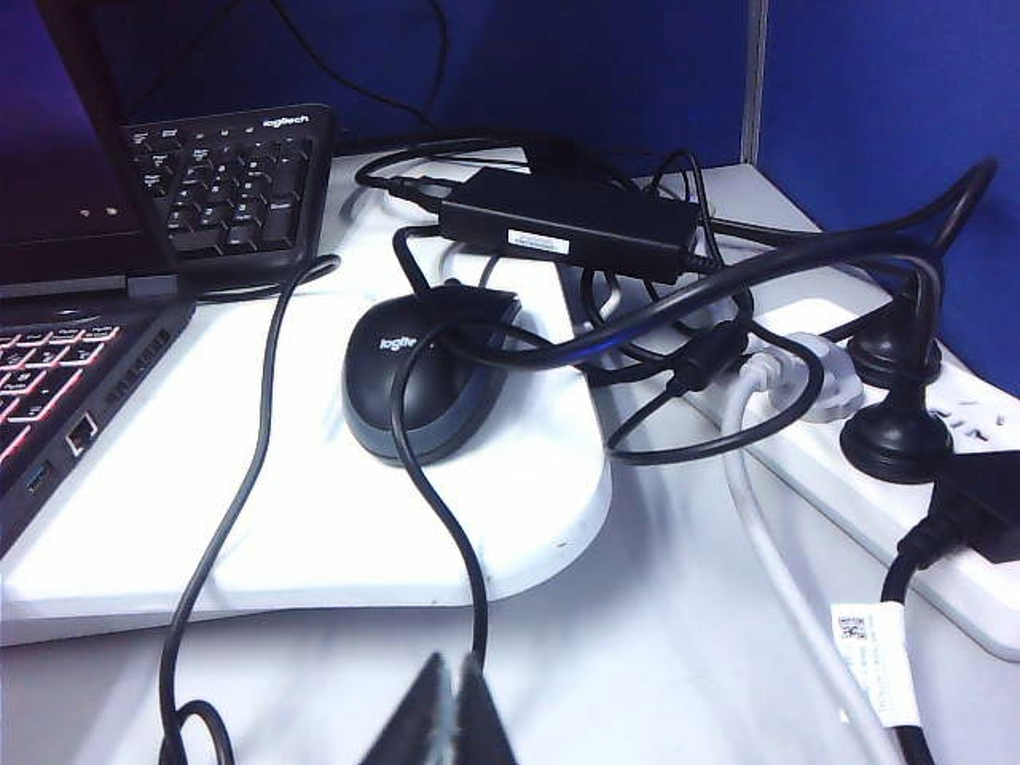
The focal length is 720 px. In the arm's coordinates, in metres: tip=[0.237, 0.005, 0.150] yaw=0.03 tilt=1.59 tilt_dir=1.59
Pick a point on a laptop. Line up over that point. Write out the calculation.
Laptop: pixel (93, 298)
Spot straight below the gripper: below the picture
Offset right in the picture ~ -0.206 m
Offset up in the picture ~ 0.254 m
Picture right, in the arm's axes = (cos(yaw), sin(yaw)) = (cos(0.03), sin(0.03)) = (1.000, 0.030)
Picture up, in the arm's axes = (-sin(yaw), cos(yaw)) = (-0.030, 1.000)
Move = offset right * picture right + offset up * picture up = -0.206 * (1.000, 0.030) + 0.254 * (-0.030, 1.000) = (-0.214, 0.248) m
Goal = tip + move = (0.237, 0.005) + (-0.214, 0.248) = (0.023, 0.253) m
Length of the move = sqrt((-0.214)**2 + 0.248**2) = 0.328 m
Lined up to begin with (within 0.02 m)? 0.328 >= 0.02, so no
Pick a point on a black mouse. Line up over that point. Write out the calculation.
Black mouse: pixel (451, 389)
Spot straight below the gripper: below the picture
Offset right in the picture ~ -0.023 m
Offset up in the picture ~ 0.147 m
Picture right, in the arm's axes = (cos(yaw), sin(yaw)) = (cos(0.03), sin(0.03)) = (1.000, 0.030)
Picture up, in the arm's axes = (-sin(yaw), cos(yaw)) = (-0.030, 1.000)
Move = offset right * picture right + offset up * picture up = -0.023 * (1.000, 0.030) + 0.147 * (-0.030, 1.000) = (-0.027, 0.146) m
Goal = tip + move = (0.237, 0.005) + (-0.027, 0.146) = (0.210, 0.151) m
Length of the move = sqrt((-0.027)**2 + 0.146**2) = 0.148 m
Lined up to begin with (within 0.02 m)? 0.148 >= 0.02, so no
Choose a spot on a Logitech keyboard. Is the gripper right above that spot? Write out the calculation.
Logitech keyboard: pixel (235, 182)
Spot straight below the gripper: below the picture
Offset right in the picture ~ -0.164 m
Offset up in the picture ~ 0.355 m
Picture right, in the arm's axes = (cos(yaw), sin(yaw)) = (cos(0.03), sin(0.03)) = (1.000, 0.030)
Picture up, in the arm's axes = (-sin(yaw), cos(yaw)) = (-0.030, 1.000)
Move = offset right * picture right + offset up * picture up = -0.164 * (1.000, 0.030) + 0.355 * (-0.030, 1.000) = (-0.175, 0.350) m
Goal = tip + move = (0.237, 0.005) + (-0.175, 0.350) = (0.062, 0.355) m
Length of the move = sqrt((-0.175)**2 + 0.350**2) = 0.391 m
Lined up (within 0.02 m)? 0.391 >= 0.02, so no
